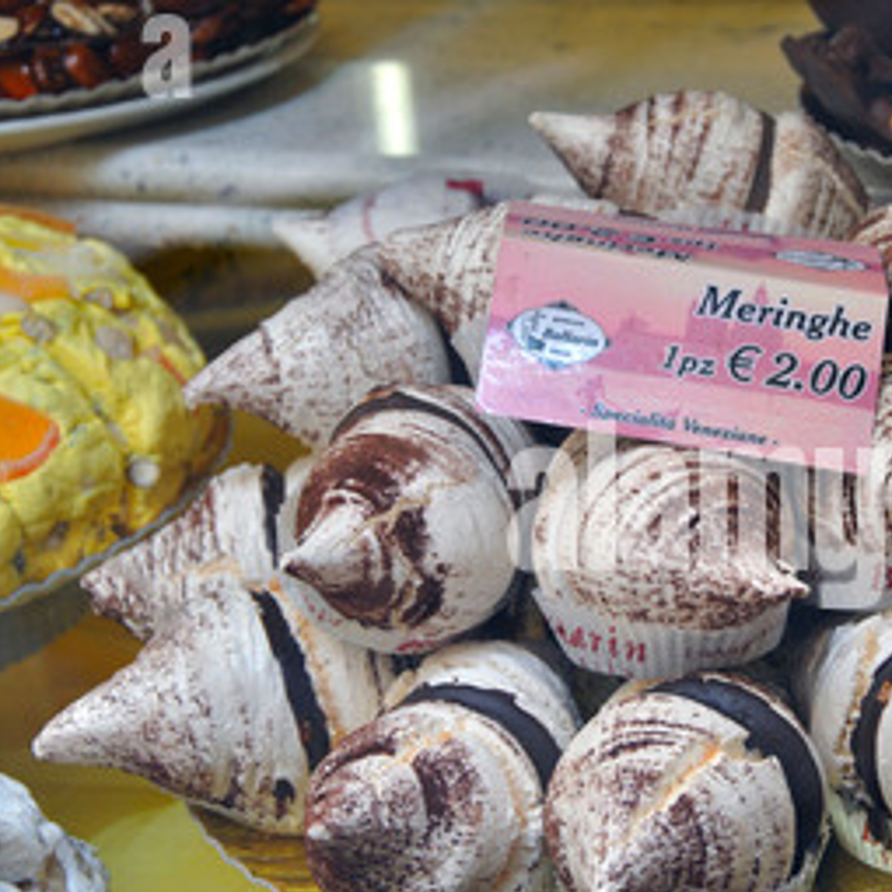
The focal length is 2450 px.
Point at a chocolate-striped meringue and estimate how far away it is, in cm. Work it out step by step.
Pixel: (225, 704)
Opposite edges: (33, 746), (383, 673)
Size in pixels = sqrt((383 - 33)^2 + (746 - 673)^2) = 358 px
True size: about 10.2 cm
Depth = focal length * true size / size in pixels = 2450 * 10.2 / 358 = 69.8 cm
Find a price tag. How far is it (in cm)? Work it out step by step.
Pixel: (687, 334)
Opposite edges: (491, 302), (879, 365)
Size in pixels = sqrt((879 - 491)^2 + (365 - 302)^2) = 393 px
True size: about 11.0 cm
Depth = focal length * true size / size in pixels = 2450 * 11.0 / 393 = 68.6 cm
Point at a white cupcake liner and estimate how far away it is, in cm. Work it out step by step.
Pixel: (655, 641)
Opposite edges: (554, 638), (778, 645)
Size in pixels = sqrt((778 - 554)^2 + (645 - 638)^2) = 224 px
True size: about 6.2 cm
Depth = focal length * true size / size in pixels = 2450 * 6.2 / 224 = 67.8 cm
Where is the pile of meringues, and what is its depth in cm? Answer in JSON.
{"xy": [708, 753], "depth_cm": 64.7}
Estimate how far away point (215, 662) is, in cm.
69.3
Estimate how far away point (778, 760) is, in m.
0.66
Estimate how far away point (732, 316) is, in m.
0.68
